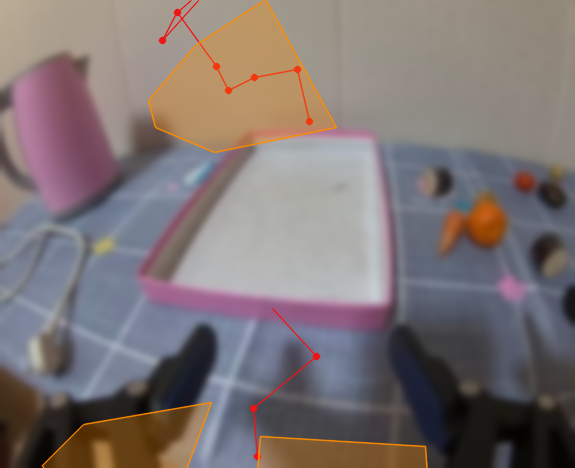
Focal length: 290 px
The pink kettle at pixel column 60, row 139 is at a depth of 296 mm.
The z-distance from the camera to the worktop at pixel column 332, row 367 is 168 mm.
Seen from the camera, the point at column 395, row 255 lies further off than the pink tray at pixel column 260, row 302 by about 55 mm.
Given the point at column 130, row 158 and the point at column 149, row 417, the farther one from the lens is the point at column 130, row 158.
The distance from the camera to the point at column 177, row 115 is 474 mm.
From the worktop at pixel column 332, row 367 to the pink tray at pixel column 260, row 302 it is 62 mm.
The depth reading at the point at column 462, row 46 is 309 mm.
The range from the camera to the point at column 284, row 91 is 420 mm.
